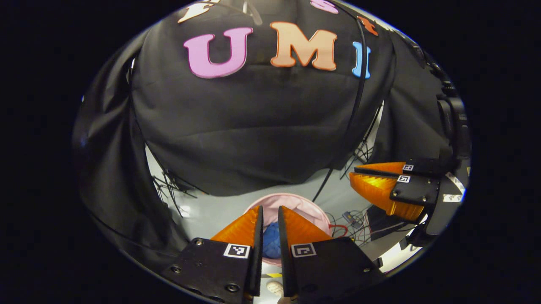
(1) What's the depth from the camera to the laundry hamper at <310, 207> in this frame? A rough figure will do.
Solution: Approximately 46cm.
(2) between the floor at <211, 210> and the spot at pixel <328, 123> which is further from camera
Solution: The floor at <211, 210> is further away.
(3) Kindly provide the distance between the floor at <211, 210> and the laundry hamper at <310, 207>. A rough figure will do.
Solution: It comes to 69cm.
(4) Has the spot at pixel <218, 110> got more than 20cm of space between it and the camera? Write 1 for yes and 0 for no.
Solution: 1
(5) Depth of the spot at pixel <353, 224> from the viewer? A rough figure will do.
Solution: Depth: 67cm.
